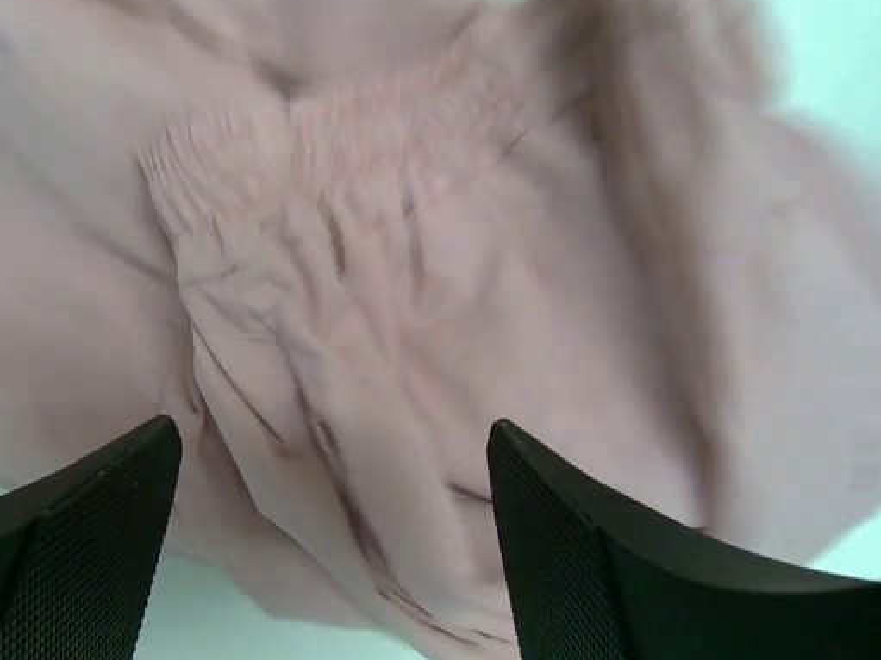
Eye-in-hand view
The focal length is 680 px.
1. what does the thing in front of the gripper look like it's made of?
It looks like soft, thin fabric.
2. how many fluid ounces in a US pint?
There are 16 US fluid ounces in a US pint.
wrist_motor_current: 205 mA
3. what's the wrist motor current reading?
The wrist motor current is 205 mA.
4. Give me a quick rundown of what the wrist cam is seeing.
A crumpled dusty-pink item with a gathered, elastic-looking band lies on a pale surface. Two dark, textured gripper fingers come in from the bottom of the frame. Parts of the view are blurry, especially toward the right.
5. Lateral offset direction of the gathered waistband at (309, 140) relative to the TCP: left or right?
left
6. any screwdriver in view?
No, none visible.
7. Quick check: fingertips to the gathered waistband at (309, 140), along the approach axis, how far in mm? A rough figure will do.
138
